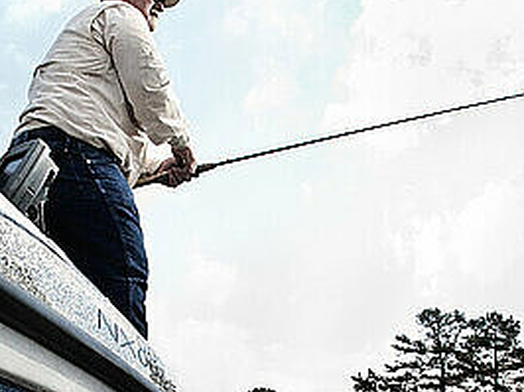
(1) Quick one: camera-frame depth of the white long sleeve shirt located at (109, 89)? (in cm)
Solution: It's roughly 502.6cm from the lens.
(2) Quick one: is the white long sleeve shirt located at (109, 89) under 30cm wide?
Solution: No.
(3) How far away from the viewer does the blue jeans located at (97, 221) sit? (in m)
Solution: 4.851m, roughly.
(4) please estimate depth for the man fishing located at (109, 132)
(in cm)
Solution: Roughly 497.0cm from the viewpoint.
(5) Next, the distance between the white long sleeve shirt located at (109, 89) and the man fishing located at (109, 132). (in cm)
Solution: Roughly 17.3cm in a straight line.
